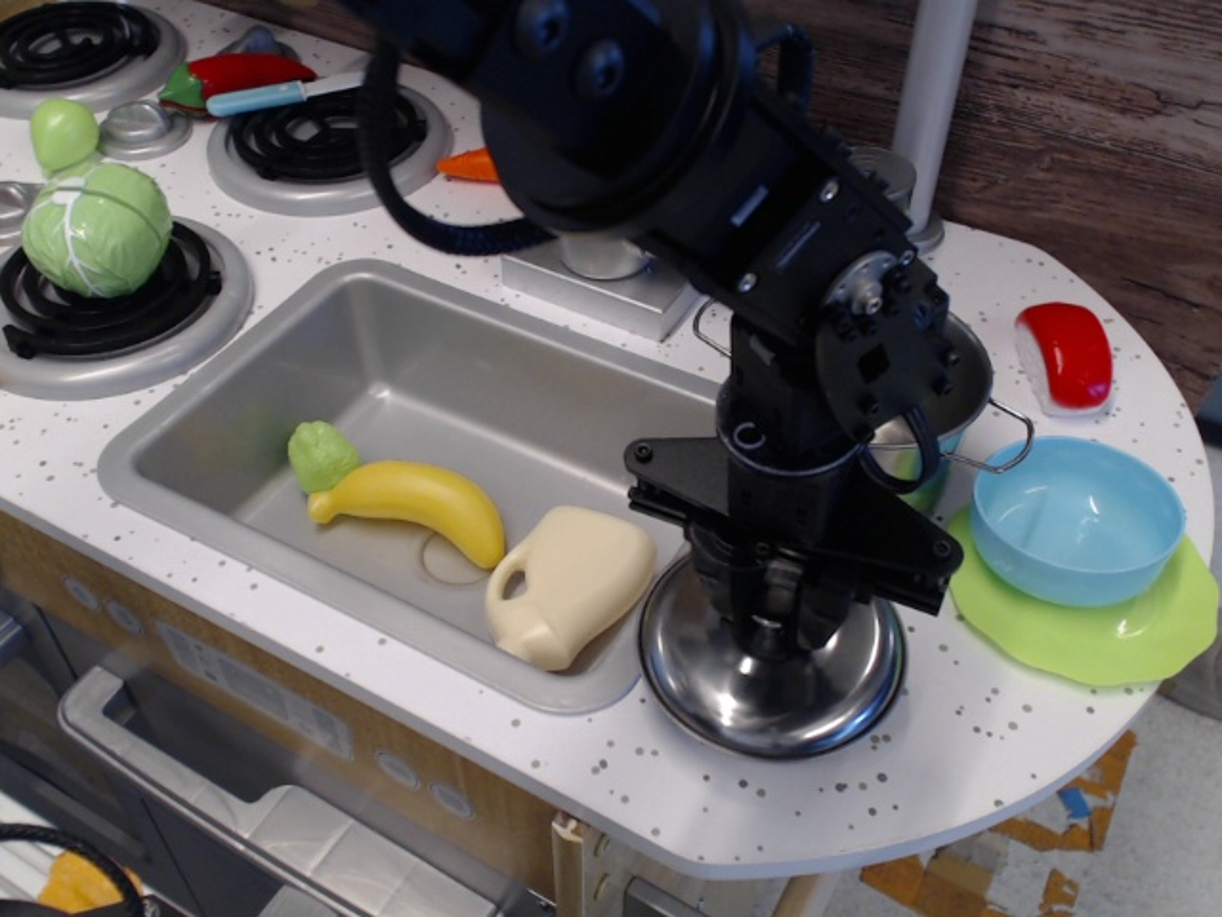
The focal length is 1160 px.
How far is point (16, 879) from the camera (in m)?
0.27
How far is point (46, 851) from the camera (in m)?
0.27
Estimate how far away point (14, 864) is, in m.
0.27
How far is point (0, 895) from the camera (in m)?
0.26
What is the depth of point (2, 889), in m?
0.26
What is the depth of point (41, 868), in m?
0.27
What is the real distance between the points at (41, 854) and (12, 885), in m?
0.008
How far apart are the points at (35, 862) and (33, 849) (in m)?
0.004
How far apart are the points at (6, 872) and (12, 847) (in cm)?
0.6
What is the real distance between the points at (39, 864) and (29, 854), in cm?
0.4
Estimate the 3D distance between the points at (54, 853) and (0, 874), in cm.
1.2
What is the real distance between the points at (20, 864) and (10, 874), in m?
0.003
